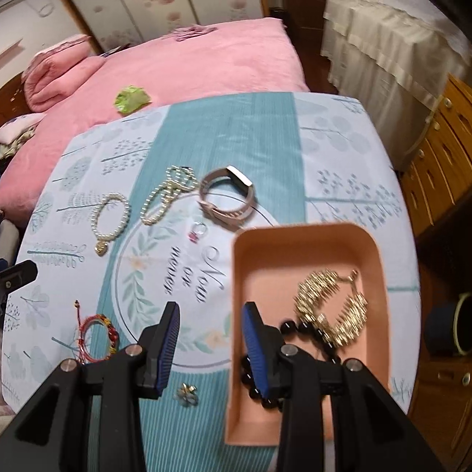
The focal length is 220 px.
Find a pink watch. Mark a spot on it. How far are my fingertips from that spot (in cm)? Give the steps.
Where the fingertips would meet: pixel (212, 311), depth ≈ 12.9 cm
Pink watch: pixel (230, 217), depth ≈ 22.6 cm
Ahead = object depth - fingertip depth = 22.6 - 12.9 = 9.7 cm
Right of the fingertips ≈ 2.0 cm
Down from the fingertips ≈ -7.0 cm
Total distance = √(ahead² + right² + down²) = √(9.7² + 2.0² + (-7.0)²) = 12.1 cm
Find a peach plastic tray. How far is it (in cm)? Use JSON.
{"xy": [273, 259], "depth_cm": 20.9}
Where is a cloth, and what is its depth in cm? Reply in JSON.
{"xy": [335, 174], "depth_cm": 23.0}
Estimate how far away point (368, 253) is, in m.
0.16
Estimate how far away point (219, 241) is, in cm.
23.7
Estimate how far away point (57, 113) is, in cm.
100.9
